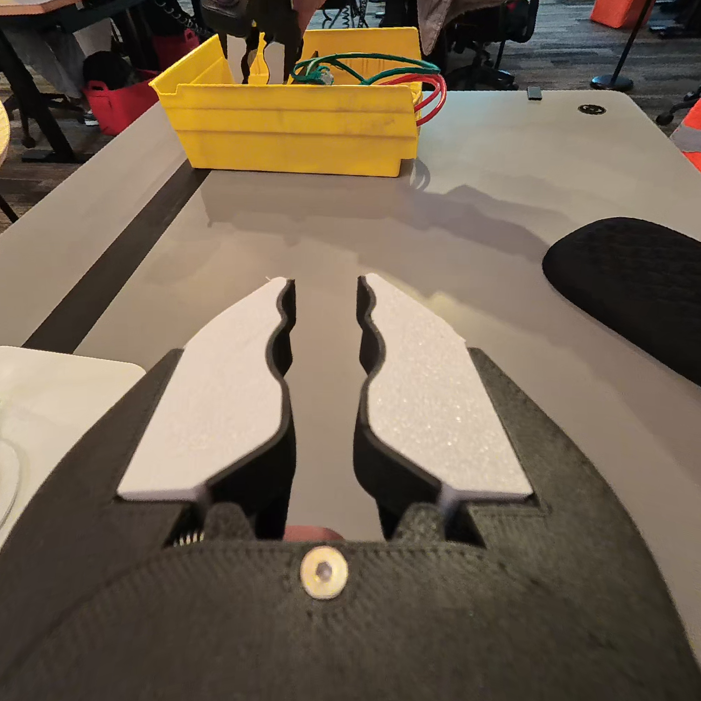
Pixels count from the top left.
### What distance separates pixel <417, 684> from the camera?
That's 4 cm.

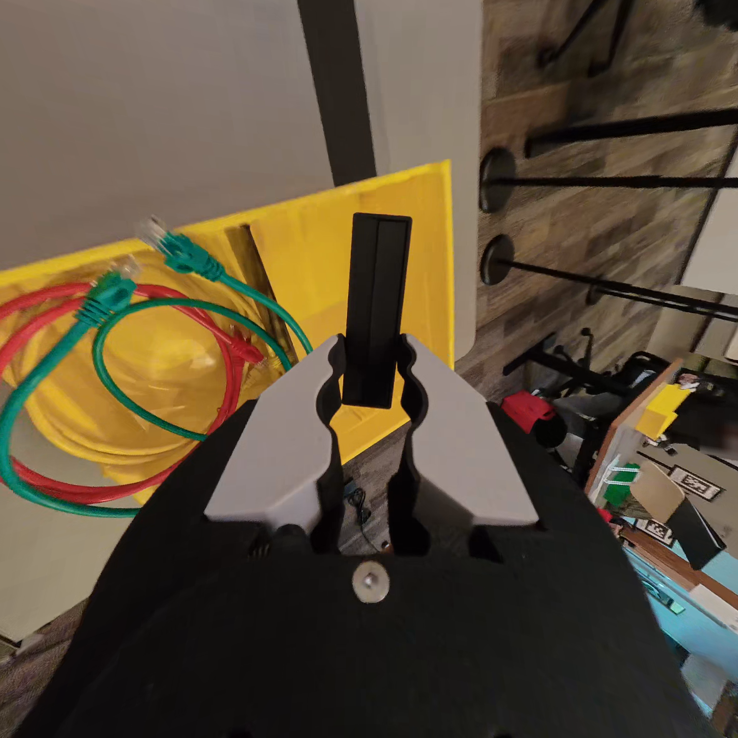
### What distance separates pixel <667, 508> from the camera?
That's 172 cm.

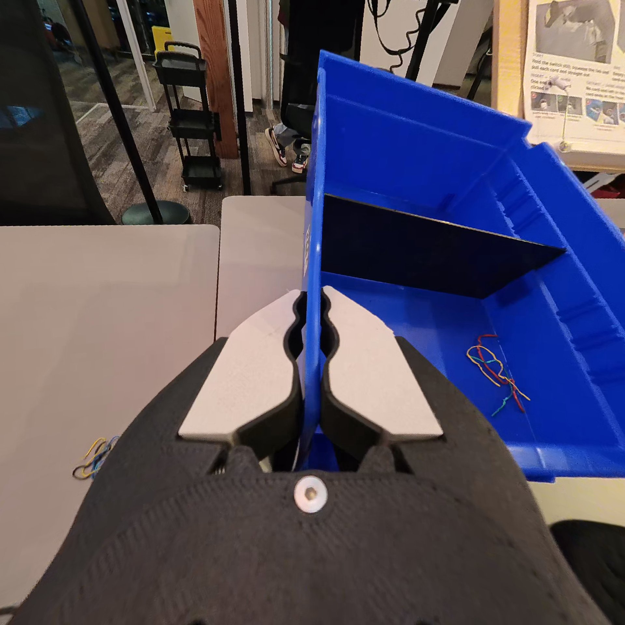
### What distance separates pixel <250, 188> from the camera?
That's 187 cm.

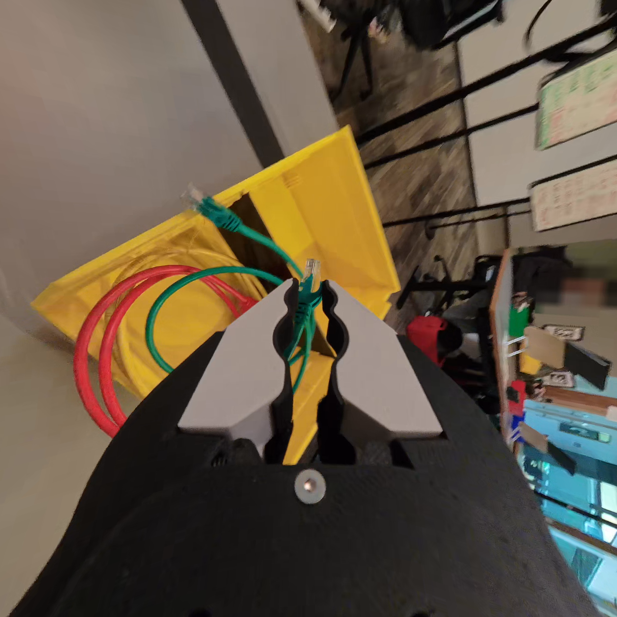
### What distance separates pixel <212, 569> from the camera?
That's 4 cm.

